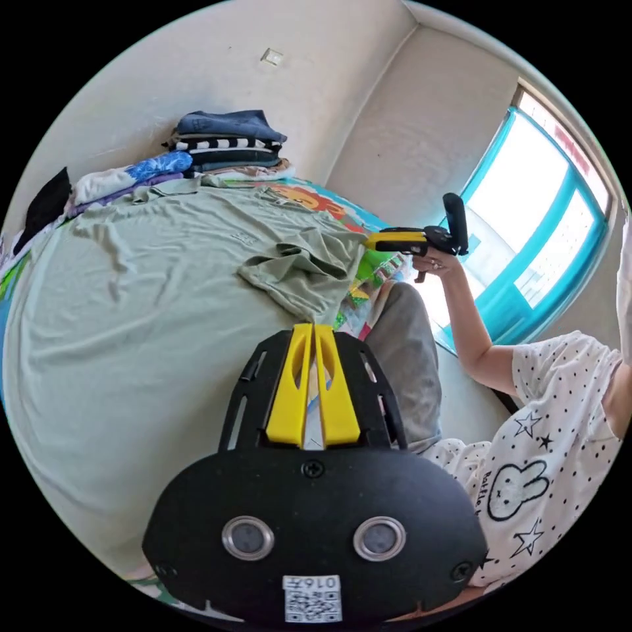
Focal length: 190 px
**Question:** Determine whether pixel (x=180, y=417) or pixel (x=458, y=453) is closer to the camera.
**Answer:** Pixel (x=180, y=417)

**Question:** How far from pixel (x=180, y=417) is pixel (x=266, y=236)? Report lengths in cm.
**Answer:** 35.4 cm

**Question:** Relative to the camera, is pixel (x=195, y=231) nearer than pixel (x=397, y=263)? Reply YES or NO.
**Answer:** YES

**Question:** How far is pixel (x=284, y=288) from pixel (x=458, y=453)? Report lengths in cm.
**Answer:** 48.5 cm

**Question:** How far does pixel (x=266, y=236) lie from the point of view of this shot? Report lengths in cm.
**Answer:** 36.0 cm

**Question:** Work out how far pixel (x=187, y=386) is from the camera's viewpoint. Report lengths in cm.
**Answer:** 15.1 cm

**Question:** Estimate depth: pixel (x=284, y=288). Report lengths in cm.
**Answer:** 27.4 cm

